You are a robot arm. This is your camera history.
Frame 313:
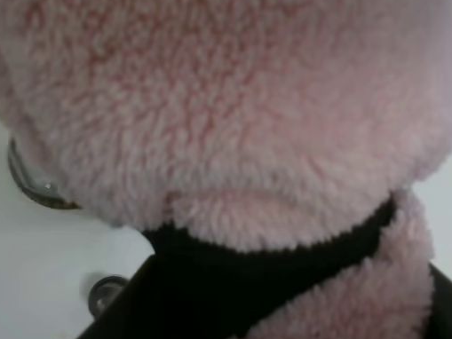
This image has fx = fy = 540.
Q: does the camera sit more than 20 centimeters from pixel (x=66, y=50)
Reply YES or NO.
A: NO
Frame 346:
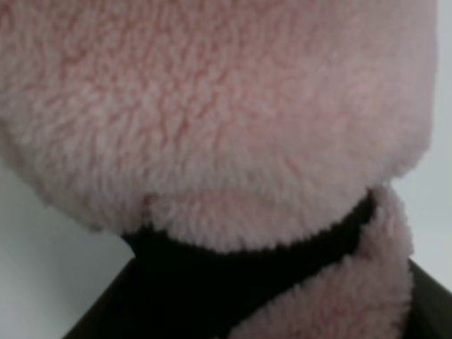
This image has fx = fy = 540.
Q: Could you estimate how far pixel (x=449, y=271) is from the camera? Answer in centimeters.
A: 25.0 centimeters
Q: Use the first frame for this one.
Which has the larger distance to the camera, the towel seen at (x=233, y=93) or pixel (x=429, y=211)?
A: pixel (x=429, y=211)
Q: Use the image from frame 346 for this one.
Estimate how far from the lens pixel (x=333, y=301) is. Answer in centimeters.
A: 8.9 centimeters
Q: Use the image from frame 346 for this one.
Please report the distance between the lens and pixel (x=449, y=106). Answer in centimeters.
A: 25.6 centimeters
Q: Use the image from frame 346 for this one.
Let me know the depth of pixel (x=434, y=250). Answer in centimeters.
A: 25.0 centimeters
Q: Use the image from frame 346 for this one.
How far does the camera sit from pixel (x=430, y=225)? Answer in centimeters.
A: 25.1 centimeters
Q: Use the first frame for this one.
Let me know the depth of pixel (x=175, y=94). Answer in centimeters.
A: 8.3 centimeters
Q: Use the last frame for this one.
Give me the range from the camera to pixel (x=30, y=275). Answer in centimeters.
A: 22.9 centimeters
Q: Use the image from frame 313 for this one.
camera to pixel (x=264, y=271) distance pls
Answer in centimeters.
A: 9.0 centimeters
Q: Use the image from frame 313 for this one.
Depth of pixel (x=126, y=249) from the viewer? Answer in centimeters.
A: 40.4 centimeters
